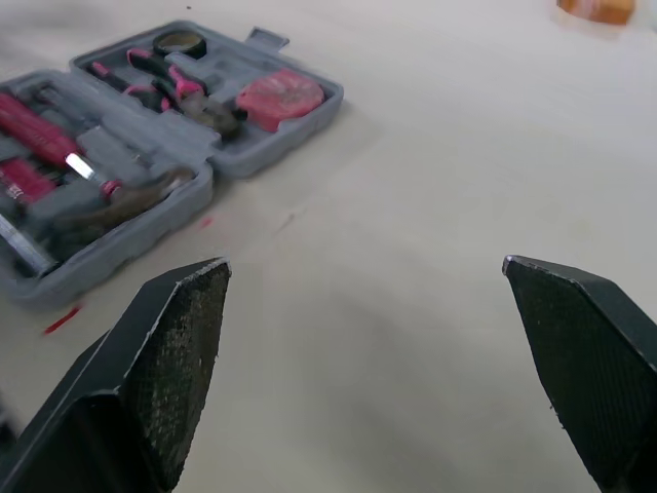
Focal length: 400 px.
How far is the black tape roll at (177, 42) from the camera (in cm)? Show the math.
Physical span ≈ 4.5 cm
Endpoints: (153, 41), (205, 45)
Span in the image = √((205 - 153)² + (45 - 41)²) = 52 px
Distance = focal length · physical span / span in the image = 400 · 4.5 / 52 = 34.6 cm
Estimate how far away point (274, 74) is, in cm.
30.5
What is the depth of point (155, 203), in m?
0.220
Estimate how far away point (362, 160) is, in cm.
26.9
